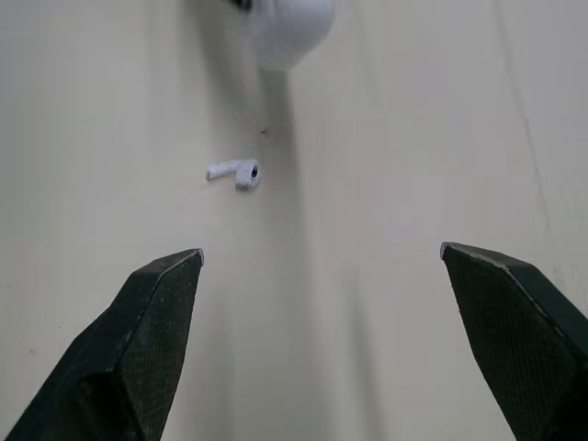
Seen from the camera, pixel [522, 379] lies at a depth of 6.8 centimeters.
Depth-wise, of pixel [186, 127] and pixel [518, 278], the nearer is pixel [518, 278].
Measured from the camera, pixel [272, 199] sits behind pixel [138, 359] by 15.1 centimeters.
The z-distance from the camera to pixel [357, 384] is 20.4 centimeters.
